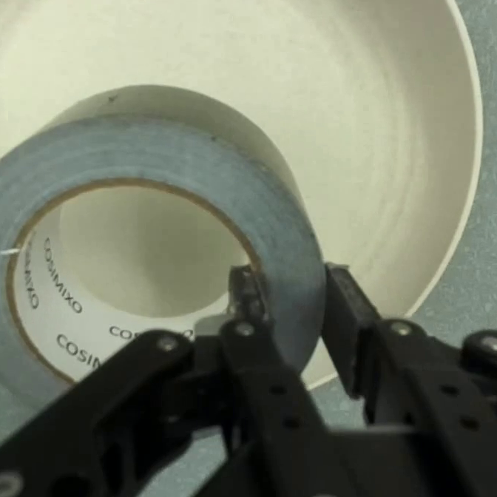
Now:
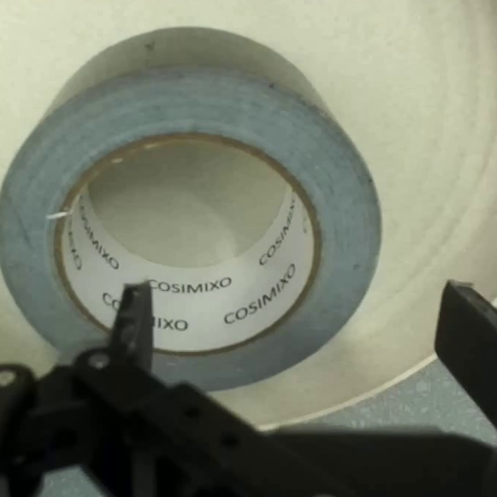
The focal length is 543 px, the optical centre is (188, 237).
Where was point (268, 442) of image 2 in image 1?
on the gripper
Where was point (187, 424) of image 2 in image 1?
on the gripper
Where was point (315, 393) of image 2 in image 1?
hidden
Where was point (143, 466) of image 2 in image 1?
on the gripper
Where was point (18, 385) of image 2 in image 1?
on the gripper
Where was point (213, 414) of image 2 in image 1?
on the gripper
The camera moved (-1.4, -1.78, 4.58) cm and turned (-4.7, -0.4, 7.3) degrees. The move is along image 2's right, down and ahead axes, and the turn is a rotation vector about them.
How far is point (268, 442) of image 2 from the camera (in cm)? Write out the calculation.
Same point in image 1: it moves with the camera, so can't triangulate
Depth by eye ≈ 8.5 cm
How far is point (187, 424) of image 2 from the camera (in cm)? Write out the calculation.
Same point in image 1: it moves with the camera, so can't triangulate
Depth by eye ≈ 8.9 cm
